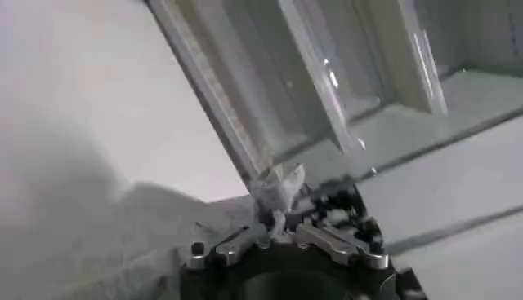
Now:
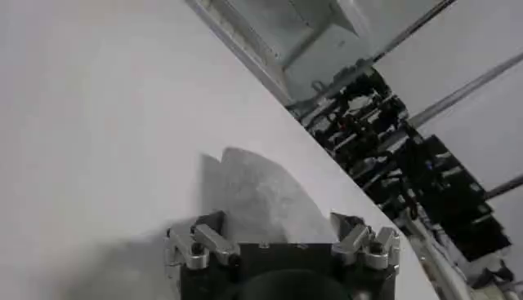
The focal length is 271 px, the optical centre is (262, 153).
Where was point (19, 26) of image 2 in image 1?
[16, 83]
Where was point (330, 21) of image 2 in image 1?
[325, 135]
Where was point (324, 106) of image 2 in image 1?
[306, 208]
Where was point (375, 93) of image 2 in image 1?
[353, 210]
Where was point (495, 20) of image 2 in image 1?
[473, 177]
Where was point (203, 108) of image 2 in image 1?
[158, 184]
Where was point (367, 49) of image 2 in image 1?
[352, 168]
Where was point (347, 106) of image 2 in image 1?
[325, 215]
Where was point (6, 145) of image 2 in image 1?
out of view
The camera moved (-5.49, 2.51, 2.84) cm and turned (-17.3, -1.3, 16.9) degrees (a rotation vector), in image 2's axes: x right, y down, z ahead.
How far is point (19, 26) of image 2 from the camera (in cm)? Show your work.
In image 1: (16, 83)
Lens distortion: small
With the camera's turn undone = (16, 83) rotated by (17.3, 1.3, -16.9) degrees = (-16, 74)
Parallax in y = 74 − 26 = 48 px
Pixels from centre = 74 − 153 = -79 px
Depth = (focal length × move down − pixels from centre × move ahead) ÷ parallax = (271 × 2.51 − (-79) × 2.84) ÷ 48 = (680.21 − (-224.36)) ÷ 48 = 904.57 ÷ 48 = 18.8 cm
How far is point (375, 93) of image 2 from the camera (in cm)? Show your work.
In image 1: (353, 210)
Lens distortion: small
With the camera's turn undone = (353, 210) rotated by (17.3, 1.3, -16.9) degrees = (360, 99)
Parallax in x = 360 − 375 = -15 px
Pixels from centre = 360 − 262 = 98 px
Depth = (focal length × move right − pixels from centre × move ahead) ÷ parallax = (271 × (-5.49) − 98 × 2.84) ÷ (-15) = (-1487.79 − 278.32) ÷ (-15) = -1766.11 ÷ (-15) = 117.7 cm
